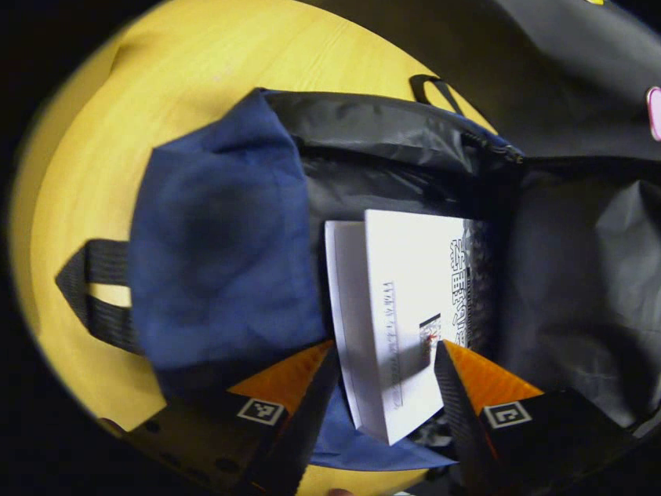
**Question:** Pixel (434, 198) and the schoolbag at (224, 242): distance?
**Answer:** 15.7 centimeters

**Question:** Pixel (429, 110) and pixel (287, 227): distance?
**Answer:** 12.5 centimeters

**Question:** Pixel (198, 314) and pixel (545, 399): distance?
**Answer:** 15.6 centimeters

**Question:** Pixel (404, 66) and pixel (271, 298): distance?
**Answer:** 35.8 centimeters

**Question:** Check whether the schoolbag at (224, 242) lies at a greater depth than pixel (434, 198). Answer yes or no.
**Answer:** no

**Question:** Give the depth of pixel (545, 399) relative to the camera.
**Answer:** 4.4 centimeters

